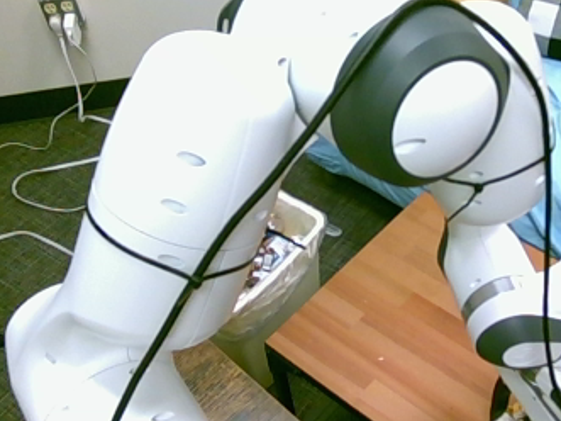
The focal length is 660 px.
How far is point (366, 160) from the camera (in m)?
0.36
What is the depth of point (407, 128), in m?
0.34
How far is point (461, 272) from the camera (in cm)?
73.4
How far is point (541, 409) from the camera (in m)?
0.82
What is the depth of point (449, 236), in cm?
74.2
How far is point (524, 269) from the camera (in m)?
0.72
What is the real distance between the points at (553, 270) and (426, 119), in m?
0.40
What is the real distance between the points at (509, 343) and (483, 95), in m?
0.38
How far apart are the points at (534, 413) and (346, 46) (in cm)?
61.6
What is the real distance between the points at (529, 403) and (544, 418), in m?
0.03
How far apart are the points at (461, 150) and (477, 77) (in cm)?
3.9
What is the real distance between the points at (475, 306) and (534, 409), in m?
0.21
